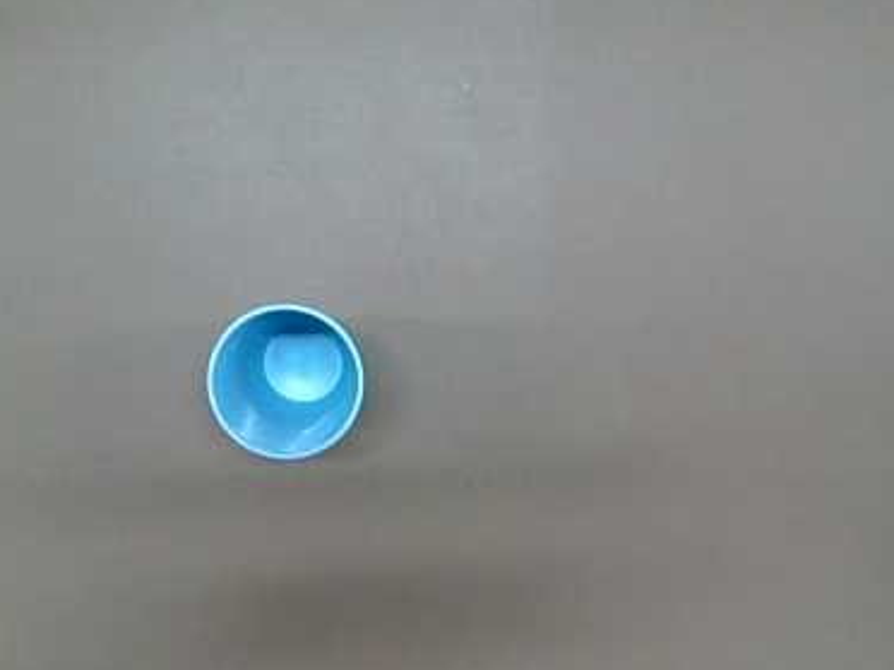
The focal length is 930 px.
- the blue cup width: 3.4 inches.
